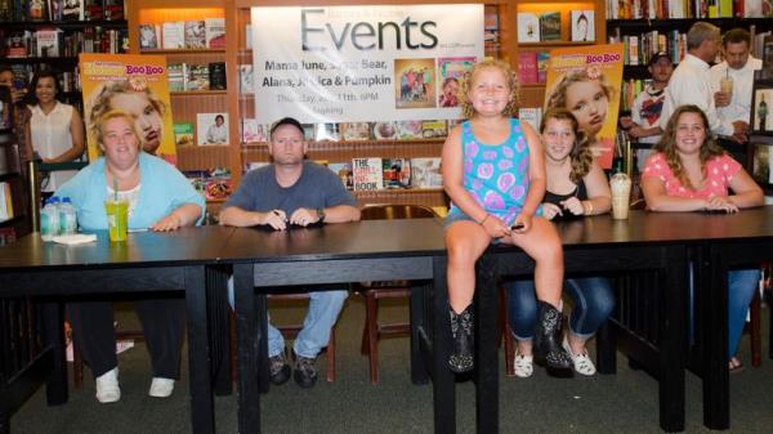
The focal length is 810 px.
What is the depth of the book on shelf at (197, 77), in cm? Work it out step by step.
Endpoints: (197, 64), (197, 91)
Actual size ≈ 19.2 cm
Size in pixels = 91 - 64 = 27 px
Distance = focal length · actual size / size in pixels = 810 · 19.2 / 27 = 576.0 cm
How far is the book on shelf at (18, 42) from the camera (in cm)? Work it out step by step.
Endpoints: (1, 44), (34, 44)
Actual size ≈ 28.5 cm
Size in pixels = 34 - 1 = 33 px
Distance = focal length · actual size / size in pixels = 810 · 28.5 / 33 = 699.5 cm
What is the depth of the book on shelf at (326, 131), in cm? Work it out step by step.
Endpoints: (314, 133), (340, 133)
Actual size ≈ 18.7 cm
Size in pixels = 340 - 314 = 26 px
Distance = focal length · actual size / size in pixels = 810 · 18.7 / 26 = 582.6 cm
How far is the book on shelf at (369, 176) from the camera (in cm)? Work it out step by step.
Endpoints: (367, 157), (367, 190)
Actual size ≈ 24.5 cm
Size in pixels = 190 - 157 = 33 px
Distance = focal length · actual size / size in pixels = 810 · 24.5 / 33 = 601.4 cm
